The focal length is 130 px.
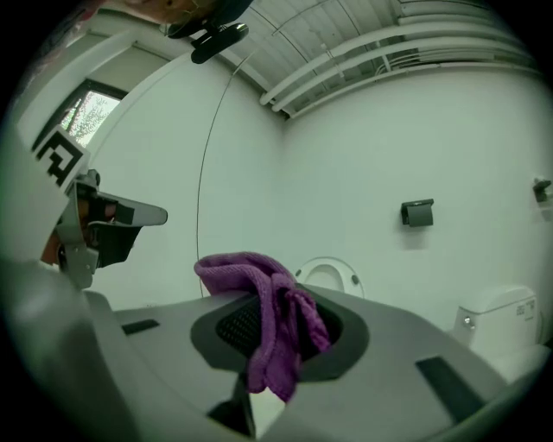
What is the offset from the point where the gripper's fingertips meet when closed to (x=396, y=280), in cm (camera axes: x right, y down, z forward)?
(65.1, 29.5, 43.9)

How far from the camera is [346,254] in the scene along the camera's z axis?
785mm

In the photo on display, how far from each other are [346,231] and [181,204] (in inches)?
42.47

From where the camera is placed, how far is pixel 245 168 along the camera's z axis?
42.81 inches

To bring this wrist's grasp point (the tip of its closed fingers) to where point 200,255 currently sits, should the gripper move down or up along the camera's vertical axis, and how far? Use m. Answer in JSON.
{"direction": "down", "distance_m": 0.179}

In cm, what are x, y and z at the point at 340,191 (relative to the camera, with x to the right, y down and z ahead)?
(44.7, -20.6, 91.2)

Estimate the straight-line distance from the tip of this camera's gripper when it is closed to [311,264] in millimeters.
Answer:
526

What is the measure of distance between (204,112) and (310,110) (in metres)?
1.283

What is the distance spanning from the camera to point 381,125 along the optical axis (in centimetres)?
75.5

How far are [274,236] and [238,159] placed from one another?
2.543 feet

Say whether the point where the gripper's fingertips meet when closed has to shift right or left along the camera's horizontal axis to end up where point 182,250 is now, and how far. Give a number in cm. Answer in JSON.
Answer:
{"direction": "left", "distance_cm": 58.2}

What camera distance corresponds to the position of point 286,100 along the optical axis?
4.128 ft

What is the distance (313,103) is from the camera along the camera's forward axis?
1.259 m

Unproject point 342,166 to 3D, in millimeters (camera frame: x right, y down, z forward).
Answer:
(491, -419, 940)

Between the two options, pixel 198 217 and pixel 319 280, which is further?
pixel 198 217

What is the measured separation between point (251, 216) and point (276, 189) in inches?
18.10

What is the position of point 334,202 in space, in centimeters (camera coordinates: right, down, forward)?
(40.3, -12.2, 92.8)

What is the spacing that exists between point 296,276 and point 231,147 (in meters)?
1.092

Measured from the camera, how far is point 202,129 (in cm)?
79.9

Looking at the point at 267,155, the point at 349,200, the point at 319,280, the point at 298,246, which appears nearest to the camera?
the point at 319,280

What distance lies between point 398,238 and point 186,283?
1284 mm

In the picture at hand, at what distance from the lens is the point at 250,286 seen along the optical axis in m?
0.093

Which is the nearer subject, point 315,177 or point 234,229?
point 234,229

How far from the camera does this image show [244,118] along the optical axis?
112.0cm

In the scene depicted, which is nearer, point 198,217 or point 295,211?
point 198,217

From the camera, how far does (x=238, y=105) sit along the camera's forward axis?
3.476 feet

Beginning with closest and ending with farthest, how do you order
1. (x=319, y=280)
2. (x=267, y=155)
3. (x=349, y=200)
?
(x=319, y=280)
(x=349, y=200)
(x=267, y=155)
